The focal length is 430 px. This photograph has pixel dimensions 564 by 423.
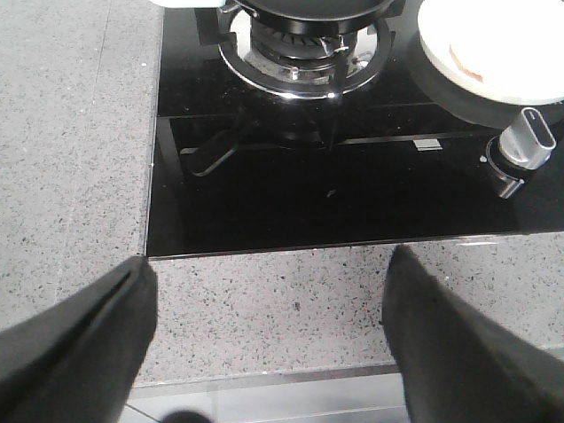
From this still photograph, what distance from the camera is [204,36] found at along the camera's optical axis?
41.1 centimetres

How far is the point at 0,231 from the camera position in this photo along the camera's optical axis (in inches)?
13.09

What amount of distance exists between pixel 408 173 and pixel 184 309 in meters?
0.21

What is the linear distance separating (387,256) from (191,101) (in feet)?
0.74

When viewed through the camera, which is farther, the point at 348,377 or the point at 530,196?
the point at 530,196

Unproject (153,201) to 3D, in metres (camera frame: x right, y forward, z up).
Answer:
(-0.102, 0.348, 0.008)

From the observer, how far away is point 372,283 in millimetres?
321

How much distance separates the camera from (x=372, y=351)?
11.67 inches

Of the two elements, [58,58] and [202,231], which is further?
[58,58]

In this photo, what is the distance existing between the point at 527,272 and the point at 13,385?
348 mm

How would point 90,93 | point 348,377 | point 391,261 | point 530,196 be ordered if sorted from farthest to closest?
point 90,93
point 530,196
point 348,377
point 391,261

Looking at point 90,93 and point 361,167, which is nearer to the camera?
point 361,167

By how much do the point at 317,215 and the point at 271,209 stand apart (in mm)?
36

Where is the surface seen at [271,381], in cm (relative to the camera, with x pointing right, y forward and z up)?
(-0.7, 28.7, -11.0)

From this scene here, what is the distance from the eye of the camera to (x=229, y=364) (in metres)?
0.29

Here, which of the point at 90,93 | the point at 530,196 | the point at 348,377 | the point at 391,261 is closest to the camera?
the point at 391,261

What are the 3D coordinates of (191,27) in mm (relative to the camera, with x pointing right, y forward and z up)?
(-97, 459, 196)

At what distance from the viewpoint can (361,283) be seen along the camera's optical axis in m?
0.32

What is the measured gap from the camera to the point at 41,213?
1.122ft

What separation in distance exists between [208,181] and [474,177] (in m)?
0.22

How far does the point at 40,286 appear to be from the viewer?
1.023ft

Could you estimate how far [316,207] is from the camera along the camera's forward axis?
349mm

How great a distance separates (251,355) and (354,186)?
15.6 cm
